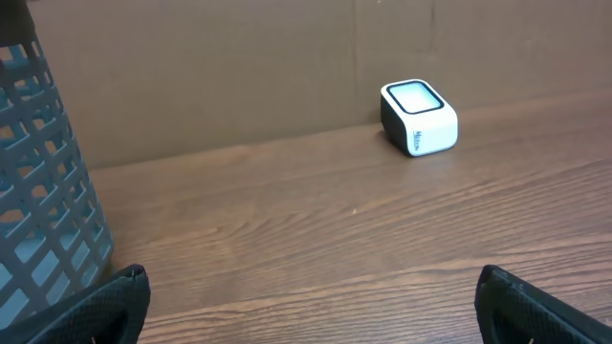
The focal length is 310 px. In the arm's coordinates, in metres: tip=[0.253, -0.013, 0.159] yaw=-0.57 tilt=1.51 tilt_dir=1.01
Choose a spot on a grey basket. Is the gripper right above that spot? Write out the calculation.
Grey basket: at (55, 239)
Where the gripper would land: below the image
Error right in the image: about -0.205 m
Error up in the image: about 0.116 m
Image right, in the arm's axes = (cos(yaw), sin(yaw)) = (cos(-0.57), sin(-0.57)) = (0.842, -0.540)
Image up, in the arm's axes = (-sin(yaw), cos(yaw)) = (0.540, 0.842)
Move = error right * image right + error up * image up = -0.205 * (0.842, -0.540) + 0.116 * (0.540, 0.842) = (-0.110, 0.208) m
Goal = tip + move = (0.253, -0.013) + (-0.110, 0.208) = (0.143, 0.195) m
Length of the move = sqrt((-0.110)^2 + 0.208^2) = 0.235 m
Lined up (within 0.02 m)? 0.235 >= 0.02, so no
